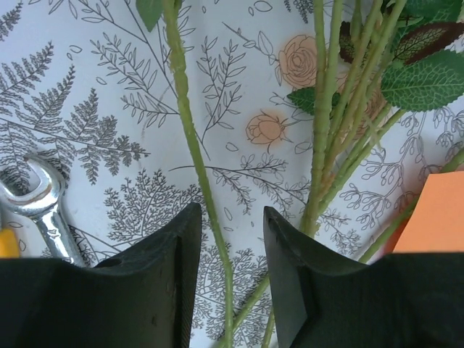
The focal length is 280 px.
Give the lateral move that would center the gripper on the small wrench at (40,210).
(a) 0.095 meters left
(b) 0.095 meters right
(a) 0.095 meters left
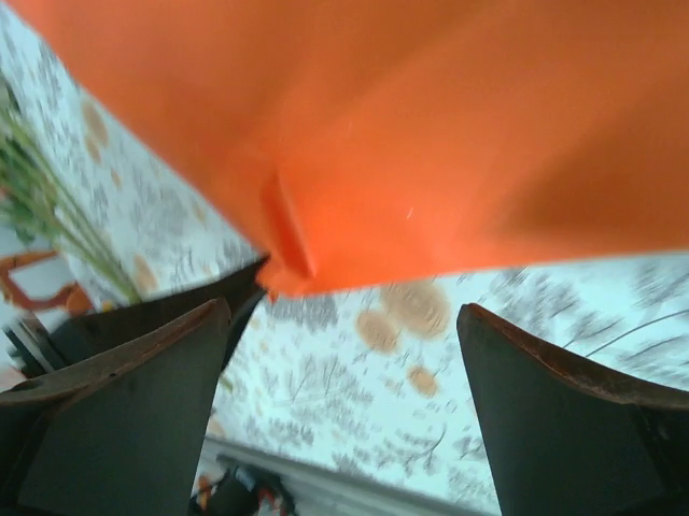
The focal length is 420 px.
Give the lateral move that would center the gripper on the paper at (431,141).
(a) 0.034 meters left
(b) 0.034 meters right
(b) 0.034 meters right
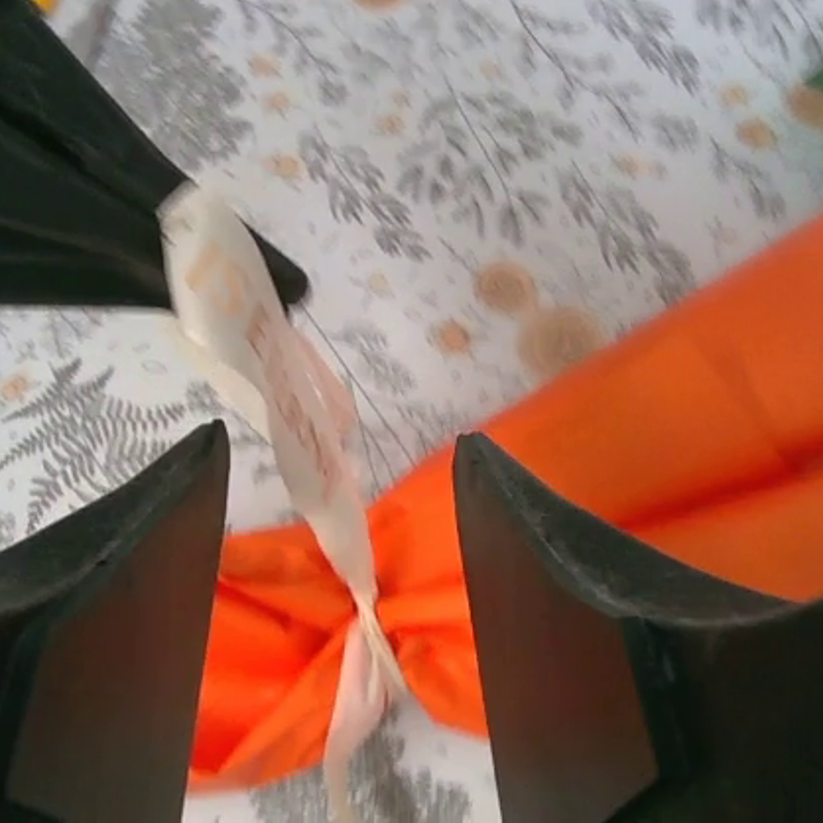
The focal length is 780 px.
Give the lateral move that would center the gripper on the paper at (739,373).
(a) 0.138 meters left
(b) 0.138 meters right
(b) 0.138 meters right
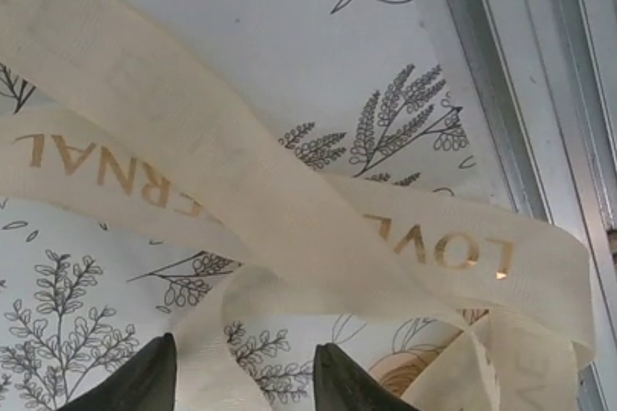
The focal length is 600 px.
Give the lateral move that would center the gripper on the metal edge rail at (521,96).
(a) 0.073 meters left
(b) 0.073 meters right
(b) 0.073 meters right
